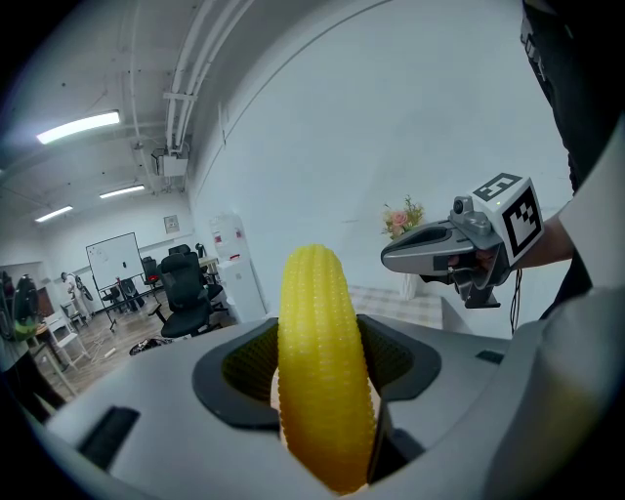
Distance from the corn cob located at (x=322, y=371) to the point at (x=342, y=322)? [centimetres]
Approx. 2.7cm.
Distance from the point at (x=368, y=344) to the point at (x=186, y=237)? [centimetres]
Approx. 550.6cm.
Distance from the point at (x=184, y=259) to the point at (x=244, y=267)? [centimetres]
Approx. 76.9cm.
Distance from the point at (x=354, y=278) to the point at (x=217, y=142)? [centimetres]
Approx. 214.8cm.
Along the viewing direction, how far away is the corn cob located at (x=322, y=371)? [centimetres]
Approx. 5.7cm.
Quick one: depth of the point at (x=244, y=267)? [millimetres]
Approx. 1424mm.
